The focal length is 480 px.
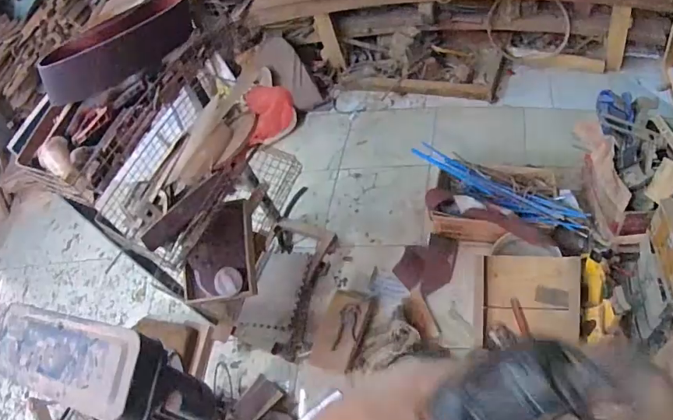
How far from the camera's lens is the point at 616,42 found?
1845mm

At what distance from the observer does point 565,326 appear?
4.261 ft

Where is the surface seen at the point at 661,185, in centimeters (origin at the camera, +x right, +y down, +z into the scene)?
(87.3, -11.4, 110.0)

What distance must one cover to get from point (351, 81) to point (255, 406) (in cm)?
154.8

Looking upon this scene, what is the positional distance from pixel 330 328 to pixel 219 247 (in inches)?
19.54

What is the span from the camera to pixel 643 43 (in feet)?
6.560

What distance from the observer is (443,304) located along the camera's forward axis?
61.96 inches

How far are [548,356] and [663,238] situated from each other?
100.0 centimetres

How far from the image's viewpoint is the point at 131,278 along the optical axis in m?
2.092

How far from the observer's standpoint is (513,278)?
4.639 ft

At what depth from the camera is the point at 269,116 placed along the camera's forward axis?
1201 mm

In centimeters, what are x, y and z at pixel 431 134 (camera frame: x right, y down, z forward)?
(38.1, -32.3, 196.1)

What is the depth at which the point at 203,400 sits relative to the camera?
89.2 centimetres

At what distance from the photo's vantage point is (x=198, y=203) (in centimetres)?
115.0

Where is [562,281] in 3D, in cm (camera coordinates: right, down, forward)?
(69.0, 20.3, 133.9)

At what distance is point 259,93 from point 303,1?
1.038 metres
